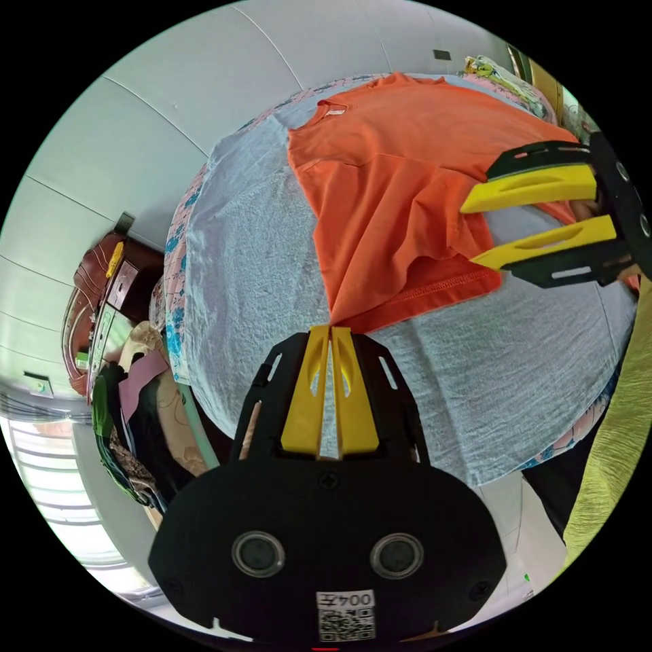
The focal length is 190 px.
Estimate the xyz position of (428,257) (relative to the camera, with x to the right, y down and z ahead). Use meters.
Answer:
(0.119, -0.089, 0.203)

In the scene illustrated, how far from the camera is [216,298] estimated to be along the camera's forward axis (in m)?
0.294

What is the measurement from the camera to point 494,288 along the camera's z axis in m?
0.167

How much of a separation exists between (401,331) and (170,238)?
2.524ft

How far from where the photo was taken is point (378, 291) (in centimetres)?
20.8

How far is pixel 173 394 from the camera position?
0.974 m

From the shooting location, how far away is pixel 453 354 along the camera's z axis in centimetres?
17.6

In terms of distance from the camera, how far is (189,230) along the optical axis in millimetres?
350

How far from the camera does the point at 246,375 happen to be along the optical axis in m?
0.252

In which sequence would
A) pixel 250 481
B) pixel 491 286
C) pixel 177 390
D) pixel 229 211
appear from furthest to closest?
pixel 177 390 > pixel 229 211 > pixel 491 286 > pixel 250 481

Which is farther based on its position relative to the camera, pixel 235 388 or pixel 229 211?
pixel 229 211

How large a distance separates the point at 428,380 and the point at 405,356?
1.39 inches

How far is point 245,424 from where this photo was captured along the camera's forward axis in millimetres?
66

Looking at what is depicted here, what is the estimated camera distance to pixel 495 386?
6.02 inches

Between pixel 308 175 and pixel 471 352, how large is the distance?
1.184ft

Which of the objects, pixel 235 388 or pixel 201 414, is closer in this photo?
pixel 235 388

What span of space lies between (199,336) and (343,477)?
0.324 m

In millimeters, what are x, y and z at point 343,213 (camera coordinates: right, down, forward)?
(21, -173, 250)

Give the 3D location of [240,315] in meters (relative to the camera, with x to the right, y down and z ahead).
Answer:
(-0.136, -0.026, 0.276)

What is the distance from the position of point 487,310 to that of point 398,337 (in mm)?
111

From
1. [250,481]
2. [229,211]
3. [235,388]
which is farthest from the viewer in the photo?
[229,211]

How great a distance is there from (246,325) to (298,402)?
22.6 cm

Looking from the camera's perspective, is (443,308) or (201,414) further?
(201,414)
